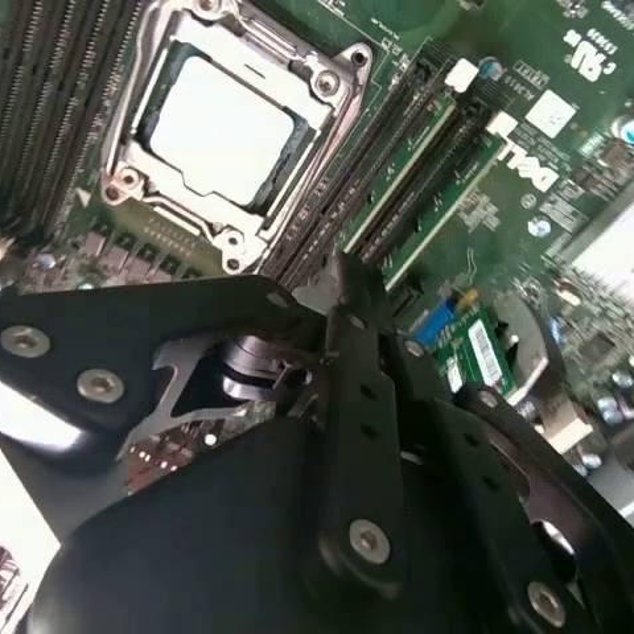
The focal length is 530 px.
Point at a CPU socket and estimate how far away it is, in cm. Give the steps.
Location: (234, 112)
Opposite edges: (121, 98), (321, 167)
Apparent size = √((321 − 121)² + (167 − 98)²) = 212 px
Real size ≈ 7.7 cm
Distance = focal length × real size / apparent size = 530 × 7.7 / 212 = 19.2 cm
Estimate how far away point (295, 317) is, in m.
0.121
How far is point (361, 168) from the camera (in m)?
0.196
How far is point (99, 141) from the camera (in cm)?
20.0
